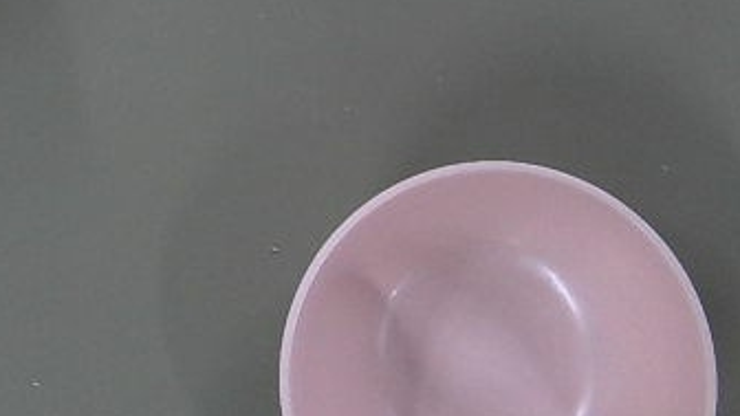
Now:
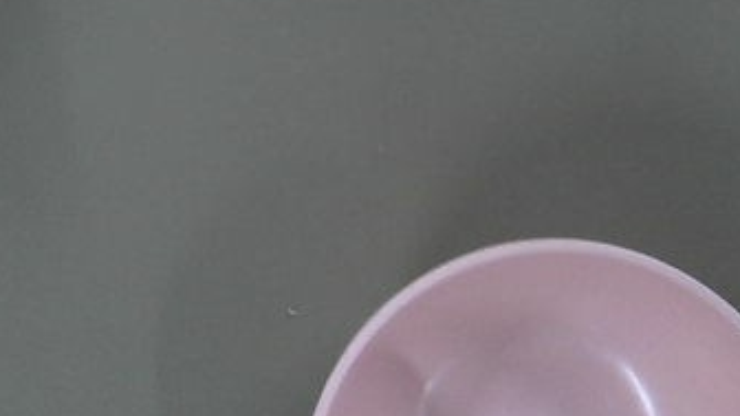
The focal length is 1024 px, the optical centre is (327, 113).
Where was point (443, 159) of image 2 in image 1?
[398, 114]
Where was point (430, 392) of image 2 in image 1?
[393, 309]
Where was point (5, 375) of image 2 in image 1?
[31, 312]
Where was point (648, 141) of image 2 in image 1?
[570, 93]
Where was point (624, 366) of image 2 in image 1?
[554, 277]
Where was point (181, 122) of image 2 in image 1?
[176, 92]
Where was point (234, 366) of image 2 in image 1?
[227, 296]
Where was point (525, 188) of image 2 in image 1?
[468, 136]
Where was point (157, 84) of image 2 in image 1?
[154, 61]
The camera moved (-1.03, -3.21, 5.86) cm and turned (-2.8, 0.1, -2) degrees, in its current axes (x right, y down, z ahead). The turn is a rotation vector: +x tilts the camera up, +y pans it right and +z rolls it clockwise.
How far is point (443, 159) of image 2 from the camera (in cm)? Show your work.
Match in image 1: (398, 114)
Lens distortion: small
Corrected for the turn = (398, 114) rotated by (2.8, -0.1, 2) degrees = (397, 66)
Parallax in y = 66 − 159 = -93 px
Pixels from centre = 66 − 113 = -47 px
Depth = (focal length × move down − pixels from centre × move ahead) ÷ parallax = (1024 × (-3.21) − (-47) × 5.86) ÷ (-93) = (-3287.04 − (-275.42)) ÷ (-93) = -3011.62 ÷ (-93) = 32.4 cm
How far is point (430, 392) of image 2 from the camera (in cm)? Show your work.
Match in image 1: (393, 309)
Lens distortion: small
Corrected for the turn = (393, 309) rotated by (2.8, -0.1, 2) degrees = (385, 260)
Parallax in y = 260 − 392 = -132 px
Pixels from centre = 260 − 113 = 147 px
Depth = (focal length × move down − pixels from centre × move ahead) ÷ parallax = (1024 × (-3.21) − 147 × 5.86) ÷ (-132) = (-3287.04 − 861.42) ÷ (-132) = -4148.46 ÷ (-132) = 31.4 cm
